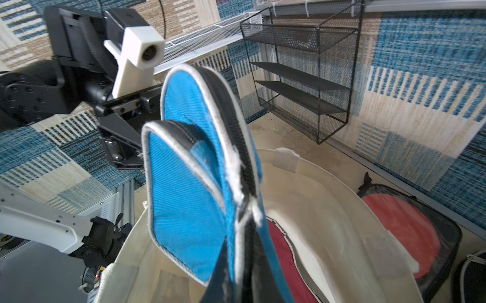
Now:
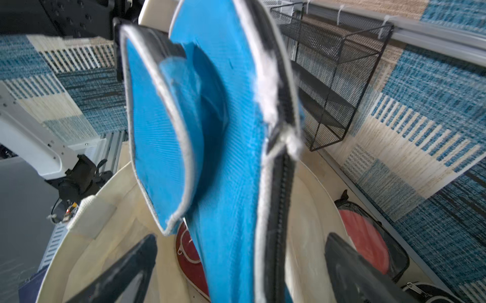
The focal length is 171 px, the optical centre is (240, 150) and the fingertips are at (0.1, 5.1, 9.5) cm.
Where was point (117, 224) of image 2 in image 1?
[143, 285]
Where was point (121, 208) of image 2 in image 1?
[143, 266]
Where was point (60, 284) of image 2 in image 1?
out of view
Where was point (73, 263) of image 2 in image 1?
out of view
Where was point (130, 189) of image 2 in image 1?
[147, 244]
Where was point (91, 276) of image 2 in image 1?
out of view
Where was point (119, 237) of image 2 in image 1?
[150, 296]
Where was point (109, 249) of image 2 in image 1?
out of view
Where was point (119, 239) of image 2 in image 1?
[150, 297]
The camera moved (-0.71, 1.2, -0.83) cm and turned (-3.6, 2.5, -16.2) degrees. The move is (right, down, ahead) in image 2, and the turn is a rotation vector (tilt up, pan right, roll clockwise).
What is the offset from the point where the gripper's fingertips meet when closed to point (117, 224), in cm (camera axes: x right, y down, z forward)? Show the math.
Match in image 1: (143, 285)
Lens distortion: small, but non-square pixels can throw off triangulation
Depth by eye ≈ 23.1 cm
Right of the camera ≈ -16.7 cm
Down from the camera ≈ 9.5 cm
From the fingertips = (right, down, depth) - fingertips = (-16.7, 9.5, 23.1) - (0.1, 5.1, 9.5) = (-16.8, 4.4, 13.6) cm
Between the fingers? no
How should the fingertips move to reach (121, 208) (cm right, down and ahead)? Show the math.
Match in image 1: (143, 266)
Lens distortion: small, but non-square pixels can throw off triangulation
Depth by eye ≈ 23.5 cm
Right of the camera ≈ -16.4 cm
Down from the camera ≈ 7.5 cm
From the fingertips = (right, down, depth) - fingertips = (-16.4, 7.5, 23.5) - (0.1, 5.1, 9.5) = (-16.5, 2.4, 14.0) cm
Between the fingers? no
